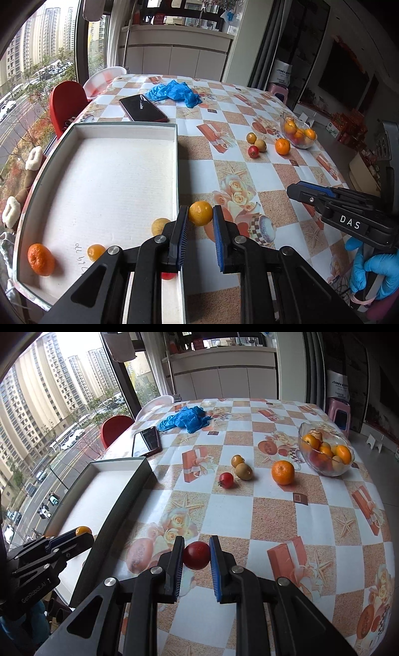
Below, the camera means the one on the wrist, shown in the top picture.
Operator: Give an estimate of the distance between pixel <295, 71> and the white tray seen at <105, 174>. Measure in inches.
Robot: approx. 99.3 inches
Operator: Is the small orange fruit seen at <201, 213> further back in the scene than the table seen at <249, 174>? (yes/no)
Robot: no
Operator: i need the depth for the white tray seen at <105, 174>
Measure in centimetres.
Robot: approx. 19.8 centimetres
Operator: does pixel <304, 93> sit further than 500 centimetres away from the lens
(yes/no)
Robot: no
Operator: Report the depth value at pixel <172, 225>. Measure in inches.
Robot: approx. 3.8 inches
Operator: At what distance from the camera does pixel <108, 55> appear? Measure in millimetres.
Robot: approx. 1029 millimetres
